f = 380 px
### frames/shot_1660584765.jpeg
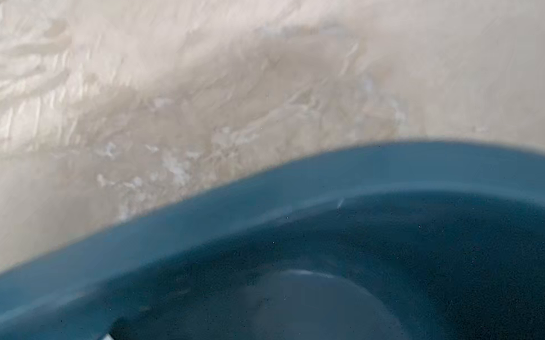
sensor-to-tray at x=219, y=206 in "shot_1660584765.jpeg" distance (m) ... 0.044
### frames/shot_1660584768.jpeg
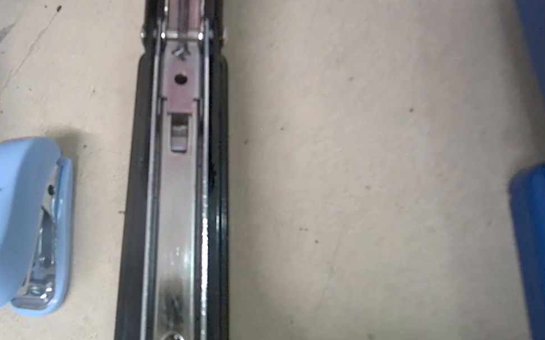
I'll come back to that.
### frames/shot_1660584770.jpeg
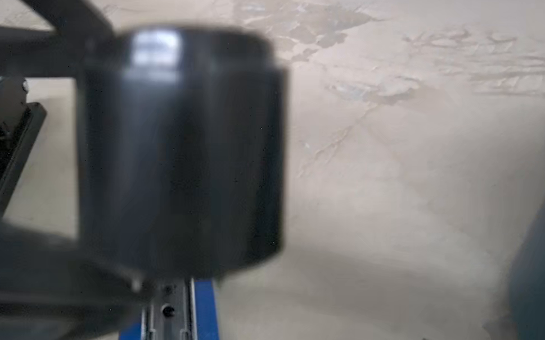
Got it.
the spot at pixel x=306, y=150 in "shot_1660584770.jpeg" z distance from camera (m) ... 0.202
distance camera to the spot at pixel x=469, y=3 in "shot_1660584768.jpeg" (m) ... 0.138
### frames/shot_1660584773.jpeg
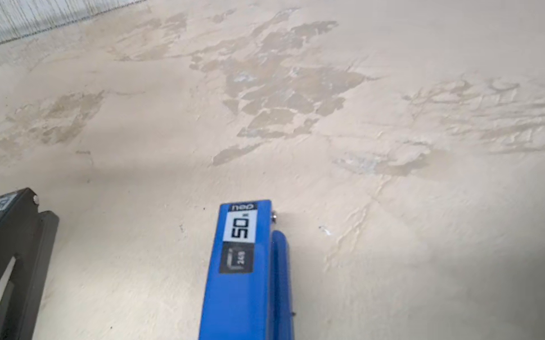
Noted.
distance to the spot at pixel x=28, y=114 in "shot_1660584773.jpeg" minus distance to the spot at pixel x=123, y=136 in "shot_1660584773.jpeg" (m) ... 0.068
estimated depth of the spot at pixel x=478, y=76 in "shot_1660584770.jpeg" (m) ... 0.235
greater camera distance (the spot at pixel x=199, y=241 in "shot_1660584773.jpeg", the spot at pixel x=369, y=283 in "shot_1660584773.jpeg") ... spot at pixel x=199, y=241 in "shot_1660584773.jpeg"
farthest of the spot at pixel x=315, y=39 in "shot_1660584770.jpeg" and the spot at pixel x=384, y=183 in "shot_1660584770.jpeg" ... spot at pixel x=315, y=39 in "shot_1660584770.jpeg"
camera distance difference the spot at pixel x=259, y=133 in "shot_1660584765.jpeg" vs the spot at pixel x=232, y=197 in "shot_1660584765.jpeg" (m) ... 0.070
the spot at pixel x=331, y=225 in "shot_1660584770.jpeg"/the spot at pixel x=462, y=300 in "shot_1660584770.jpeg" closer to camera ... spot at pixel x=462, y=300 in "shot_1660584770.jpeg"
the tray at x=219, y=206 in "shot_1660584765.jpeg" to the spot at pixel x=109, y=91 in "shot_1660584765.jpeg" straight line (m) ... 0.083
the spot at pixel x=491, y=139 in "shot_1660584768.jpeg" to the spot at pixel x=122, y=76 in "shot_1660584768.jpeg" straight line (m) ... 0.124
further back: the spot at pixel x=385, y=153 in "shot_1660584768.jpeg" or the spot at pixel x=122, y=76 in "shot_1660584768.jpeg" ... spot at pixel x=122, y=76 in "shot_1660584768.jpeg"
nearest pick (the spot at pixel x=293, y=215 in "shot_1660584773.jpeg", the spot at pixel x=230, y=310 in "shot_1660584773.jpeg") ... spot at pixel x=230, y=310 in "shot_1660584773.jpeg"
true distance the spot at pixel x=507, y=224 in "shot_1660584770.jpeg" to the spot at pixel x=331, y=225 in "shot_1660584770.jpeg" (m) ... 0.061
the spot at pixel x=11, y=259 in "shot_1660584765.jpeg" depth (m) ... 0.097
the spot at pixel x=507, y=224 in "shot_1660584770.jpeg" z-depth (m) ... 0.169
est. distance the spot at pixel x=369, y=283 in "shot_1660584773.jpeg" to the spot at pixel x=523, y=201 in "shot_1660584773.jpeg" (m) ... 0.074
